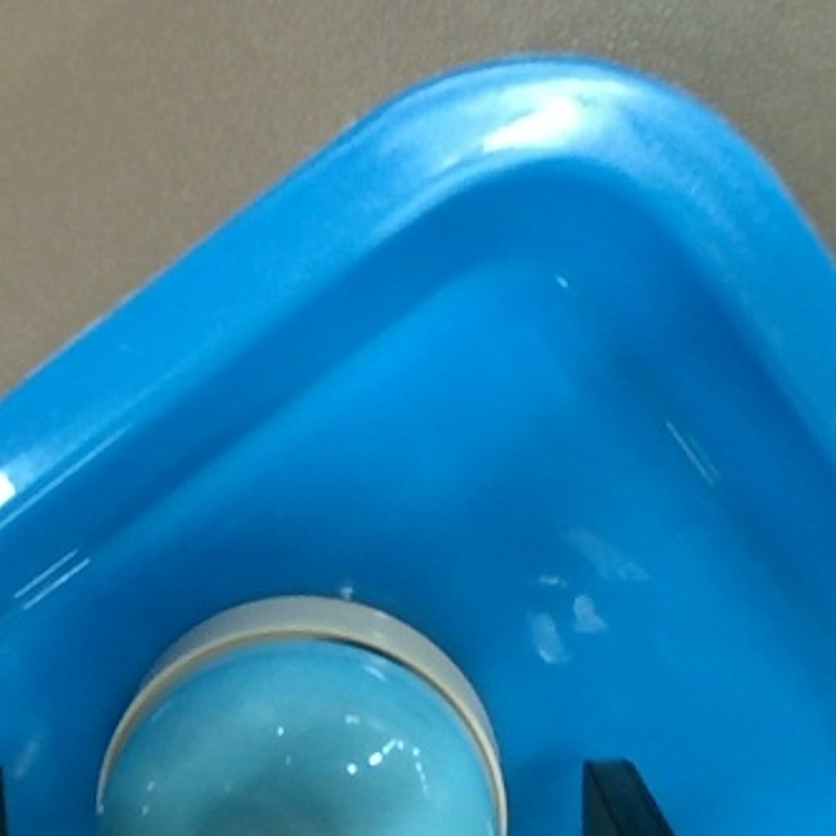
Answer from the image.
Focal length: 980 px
Prompt: How far must I translate sideways so my jaws align with the pale blue bell near (300, 814)?
Response: 0.3 centimetres right

